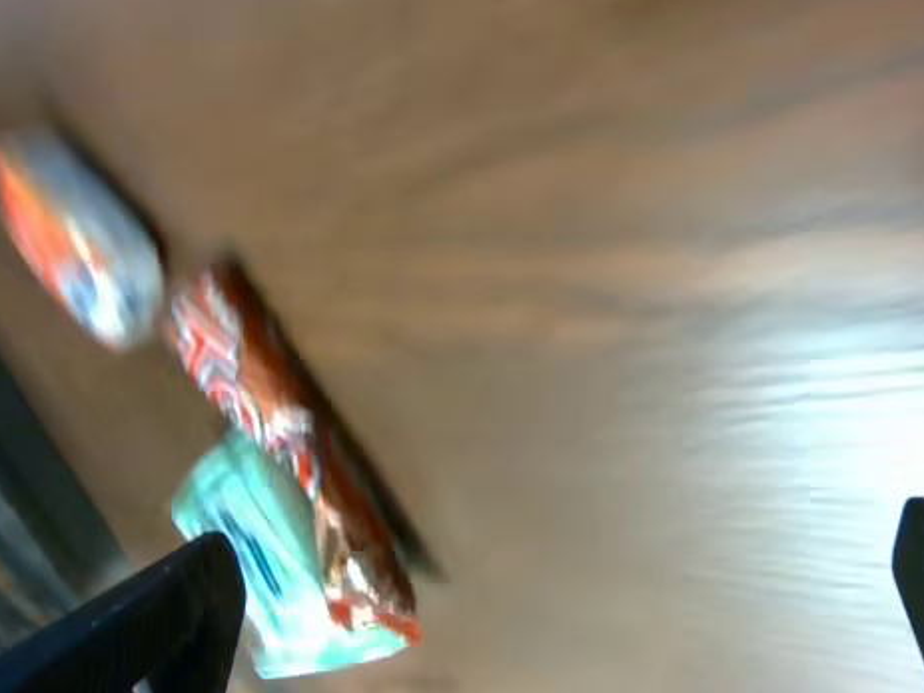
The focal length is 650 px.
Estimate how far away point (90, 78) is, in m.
0.257
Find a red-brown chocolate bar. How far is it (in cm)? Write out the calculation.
Position in the image: (220, 328)
Endpoints: (194, 285), (405, 638)
Size in pixels = sqrt((405 - 194)^2 + (638 - 285)^2) = 411 px
Actual size ≈ 16.8 cm
Depth = focal length * actual size / size in pixels = 650 * 16.8 / 411 = 26.6 cm
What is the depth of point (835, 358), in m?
0.146
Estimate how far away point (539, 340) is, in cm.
19.0
